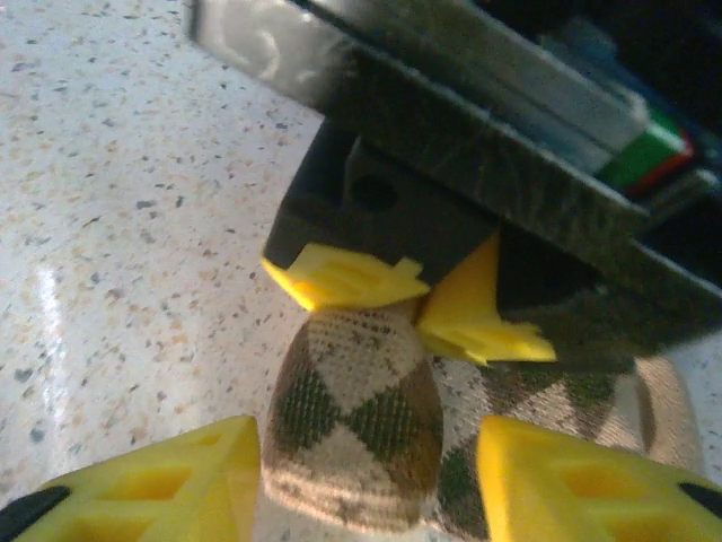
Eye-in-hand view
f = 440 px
camera-to-pixel (421, 401) distance = 0.090 m
camera-to-pixel (100, 446) distance = 0.117 m
camera-to-pixel (325, 384) distance = 0.089 m
camera-to-pixel (88, 339) distance = 0.124 m
